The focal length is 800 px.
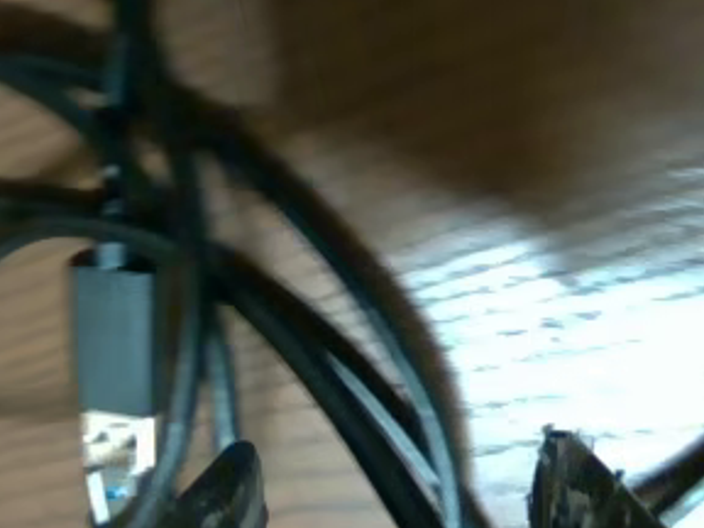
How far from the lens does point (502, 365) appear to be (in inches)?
5.08

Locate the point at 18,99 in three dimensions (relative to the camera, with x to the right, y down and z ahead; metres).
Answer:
(-0.055, -0.028, 0.133)

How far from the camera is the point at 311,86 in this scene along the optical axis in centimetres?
11.9

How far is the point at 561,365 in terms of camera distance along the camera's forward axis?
126mm

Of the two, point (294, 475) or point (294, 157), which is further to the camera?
point (294, 475)

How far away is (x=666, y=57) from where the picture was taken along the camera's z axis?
10.4 cm

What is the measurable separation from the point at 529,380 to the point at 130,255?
0.223 feet

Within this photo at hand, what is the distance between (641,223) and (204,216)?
6.9 cm

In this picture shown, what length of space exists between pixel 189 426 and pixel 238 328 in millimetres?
18

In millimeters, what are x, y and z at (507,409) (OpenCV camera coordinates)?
(26, 24, 132)

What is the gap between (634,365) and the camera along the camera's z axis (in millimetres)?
123

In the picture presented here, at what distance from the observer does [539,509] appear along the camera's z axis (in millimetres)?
96

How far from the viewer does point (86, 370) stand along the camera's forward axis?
136 millimetres

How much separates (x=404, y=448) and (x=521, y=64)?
6.9 centimetres

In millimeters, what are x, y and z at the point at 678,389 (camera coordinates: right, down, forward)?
(51, 20, 123)

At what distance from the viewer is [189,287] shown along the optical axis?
0.131 meters

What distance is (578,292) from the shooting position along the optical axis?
0.121 metres

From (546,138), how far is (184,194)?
0.057m

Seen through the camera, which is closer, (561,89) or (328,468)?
(561,89)

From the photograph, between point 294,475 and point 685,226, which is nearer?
point 685,226

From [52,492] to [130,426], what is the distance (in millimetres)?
42
